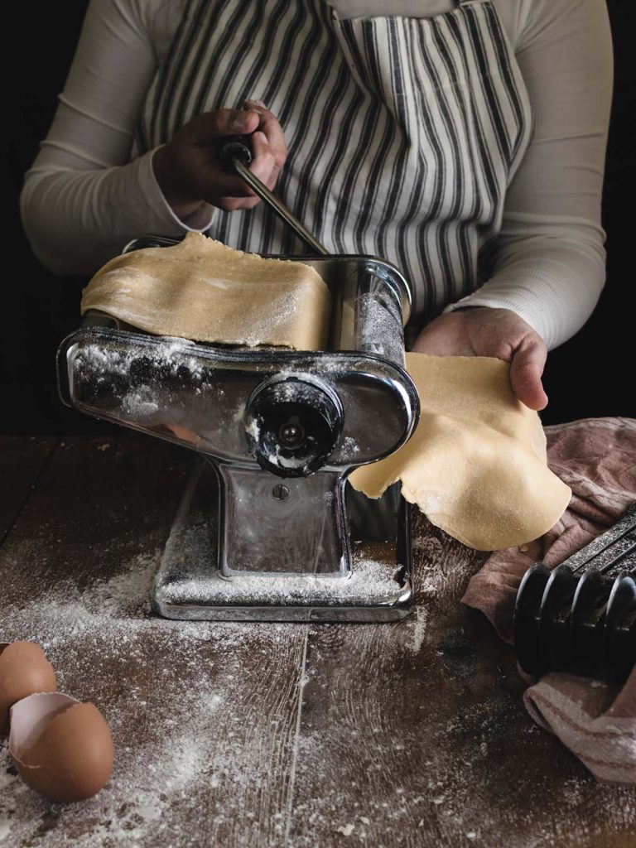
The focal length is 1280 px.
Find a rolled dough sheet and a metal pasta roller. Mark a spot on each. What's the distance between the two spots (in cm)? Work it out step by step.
Rolled dough sheet: pixel (214, 295), depth ~ 63.6 cm
Metal pasta roller: pixel (272, 453), depth ~ 58.6 cm
Offset across the image ~ 8.3 cm
Depth offset = 63.6 - 58.6 = 5.0 cm
Distance = sqrt(offset across the image**2 + depth offset**2) = sqrt(8.3**2 + 5.0**2) = 9.7 cm
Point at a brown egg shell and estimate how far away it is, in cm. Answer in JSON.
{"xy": [60, 746], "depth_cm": 53.3}
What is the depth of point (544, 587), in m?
0.59
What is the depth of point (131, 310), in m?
0.62
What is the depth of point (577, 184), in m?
0.87
